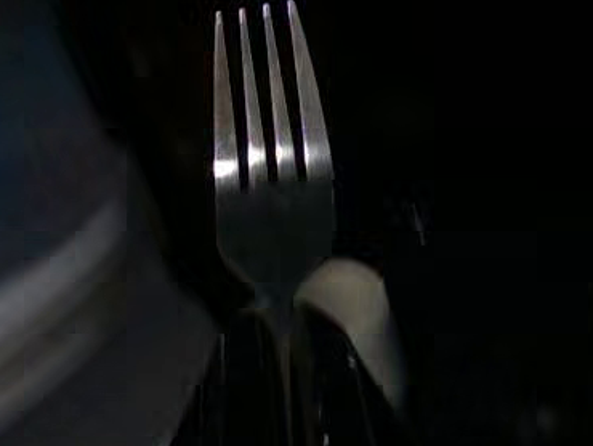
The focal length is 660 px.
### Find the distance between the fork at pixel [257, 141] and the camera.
4.8 in, roughly.

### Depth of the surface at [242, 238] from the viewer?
4.5 in, roughly.

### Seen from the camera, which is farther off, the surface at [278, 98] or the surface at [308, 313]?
Looks like the surface at [278, 98].

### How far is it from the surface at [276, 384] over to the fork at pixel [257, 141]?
Roughly 2.0 in in a straight line.

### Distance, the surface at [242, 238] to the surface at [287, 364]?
Somewhere around 1.1 in.

